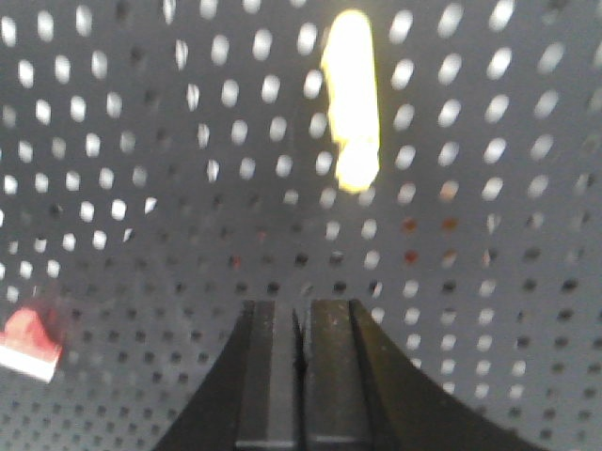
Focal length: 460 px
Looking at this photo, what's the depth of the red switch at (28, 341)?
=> 25.7 cm
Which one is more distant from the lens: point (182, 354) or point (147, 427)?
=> point (147, 427)
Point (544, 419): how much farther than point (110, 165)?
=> 3.6 cm
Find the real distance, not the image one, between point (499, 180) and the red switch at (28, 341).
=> 25.2 cm
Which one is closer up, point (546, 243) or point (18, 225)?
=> point (546, 243)
